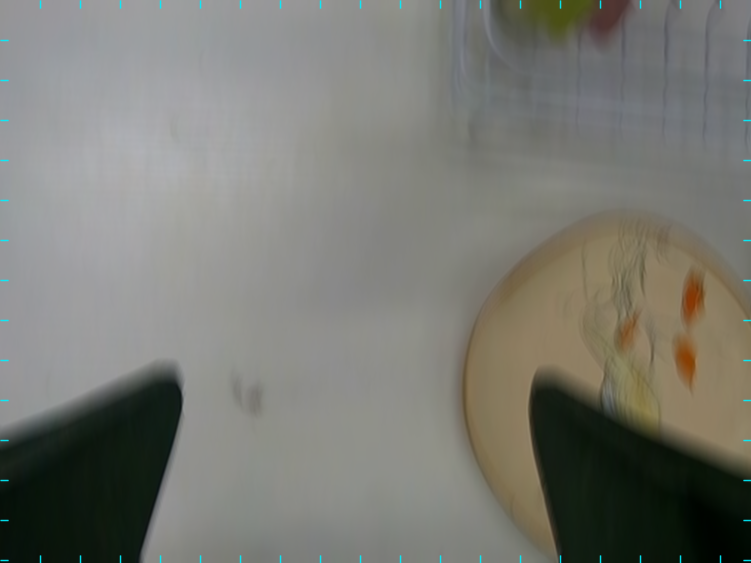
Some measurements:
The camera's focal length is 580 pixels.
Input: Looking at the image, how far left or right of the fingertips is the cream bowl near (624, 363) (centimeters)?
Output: right by 16.2 centimeters
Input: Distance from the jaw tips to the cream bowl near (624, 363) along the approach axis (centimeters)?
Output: 12.7 centimeters
